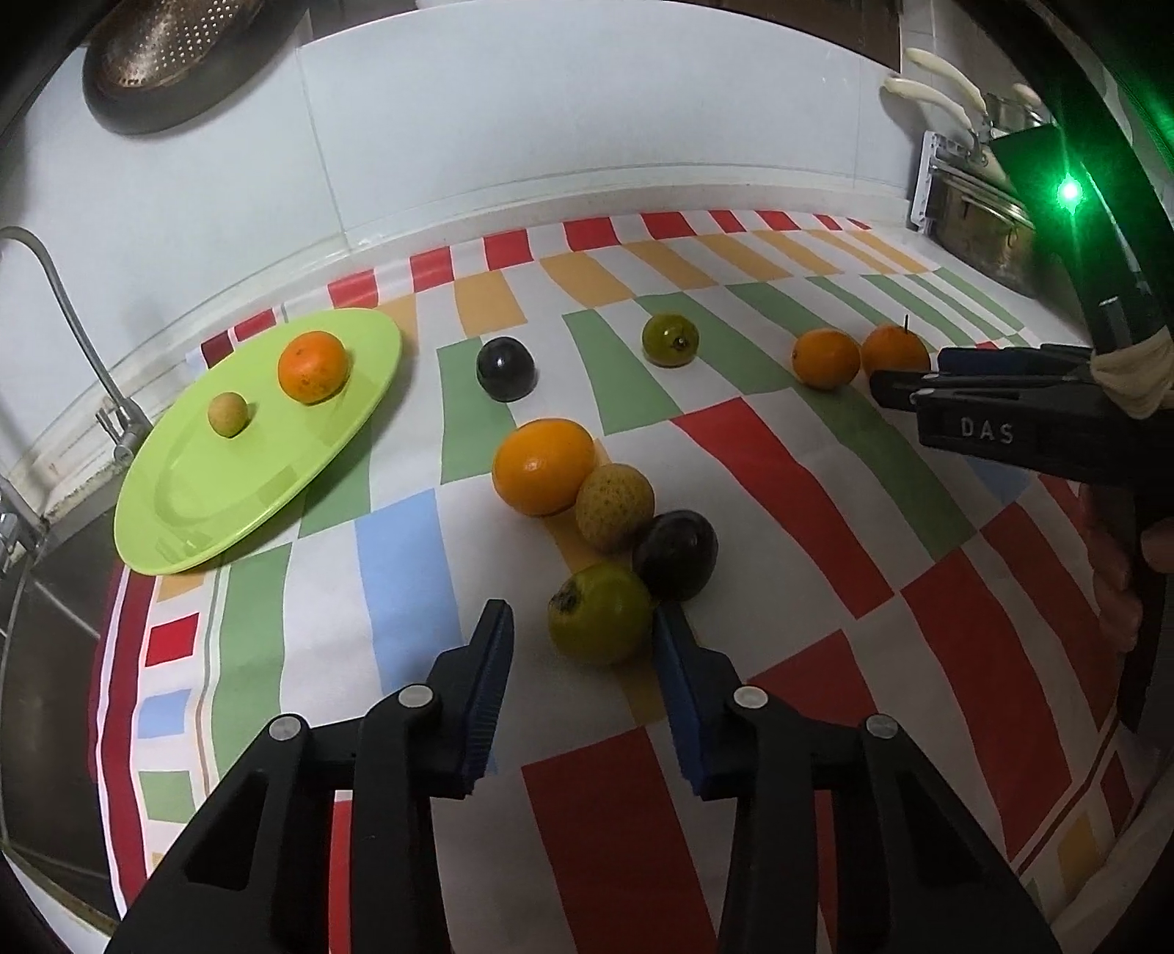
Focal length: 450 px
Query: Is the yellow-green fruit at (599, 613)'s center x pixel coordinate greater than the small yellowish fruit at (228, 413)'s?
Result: yes
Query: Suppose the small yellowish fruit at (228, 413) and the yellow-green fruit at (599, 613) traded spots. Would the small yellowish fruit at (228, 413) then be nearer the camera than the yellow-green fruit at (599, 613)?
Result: yes
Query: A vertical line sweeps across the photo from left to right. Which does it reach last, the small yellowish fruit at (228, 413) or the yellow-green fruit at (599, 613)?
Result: the yellow-green fruit
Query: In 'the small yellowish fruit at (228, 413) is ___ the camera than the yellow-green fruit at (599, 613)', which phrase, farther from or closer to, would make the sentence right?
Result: farther from
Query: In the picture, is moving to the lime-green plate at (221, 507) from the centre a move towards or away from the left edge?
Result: towards
